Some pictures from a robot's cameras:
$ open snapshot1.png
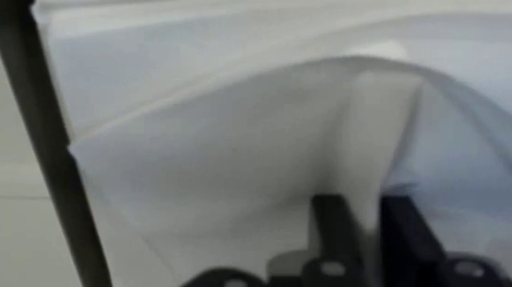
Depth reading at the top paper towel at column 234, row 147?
6.1 in
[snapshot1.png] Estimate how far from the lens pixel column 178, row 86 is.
5.9 in
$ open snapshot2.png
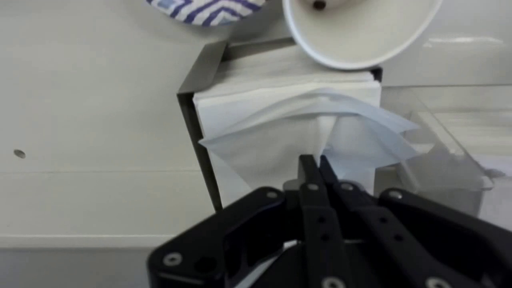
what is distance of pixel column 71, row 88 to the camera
12.9 in
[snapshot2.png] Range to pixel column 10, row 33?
11.6 in
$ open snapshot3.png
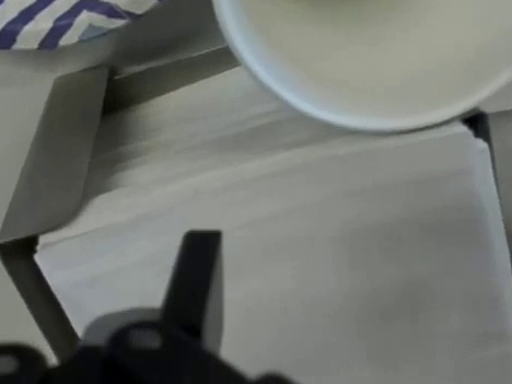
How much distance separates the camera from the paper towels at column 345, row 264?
9.0 in
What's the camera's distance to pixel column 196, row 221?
8.9 in
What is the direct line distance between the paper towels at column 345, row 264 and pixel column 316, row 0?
3.7 in
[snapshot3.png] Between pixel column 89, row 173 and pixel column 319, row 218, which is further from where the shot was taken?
pixel column 89, row 173
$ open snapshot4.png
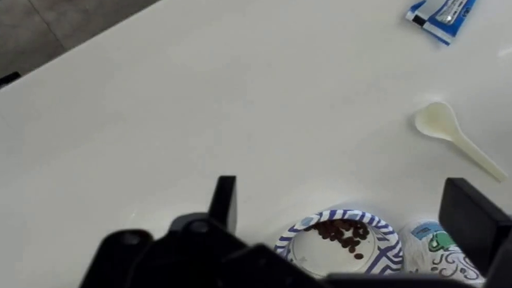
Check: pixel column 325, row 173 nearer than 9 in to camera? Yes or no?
no
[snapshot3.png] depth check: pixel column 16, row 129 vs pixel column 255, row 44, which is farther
pixel column 16, row 129
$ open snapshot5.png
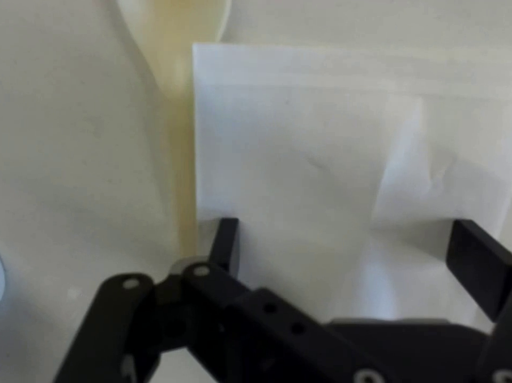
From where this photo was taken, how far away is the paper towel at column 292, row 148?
5.7 in
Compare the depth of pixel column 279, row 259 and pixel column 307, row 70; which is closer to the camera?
pixel column 307, row 70
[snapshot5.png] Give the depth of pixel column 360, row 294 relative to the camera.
6.5 in
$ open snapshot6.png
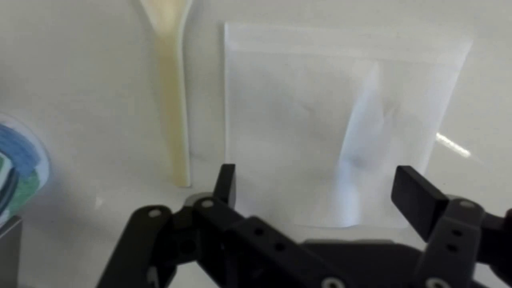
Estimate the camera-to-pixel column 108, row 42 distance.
6.1 in
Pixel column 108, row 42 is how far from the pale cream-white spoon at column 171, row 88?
1.5 in
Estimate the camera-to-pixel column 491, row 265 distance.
4.6 in
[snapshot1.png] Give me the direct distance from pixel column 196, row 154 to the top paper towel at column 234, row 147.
0.4 in
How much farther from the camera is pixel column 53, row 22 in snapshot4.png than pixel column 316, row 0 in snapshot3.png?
33.5 in
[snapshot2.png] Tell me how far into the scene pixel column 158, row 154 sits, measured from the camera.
14.8 in
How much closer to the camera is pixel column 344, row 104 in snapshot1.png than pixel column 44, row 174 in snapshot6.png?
1.2 in
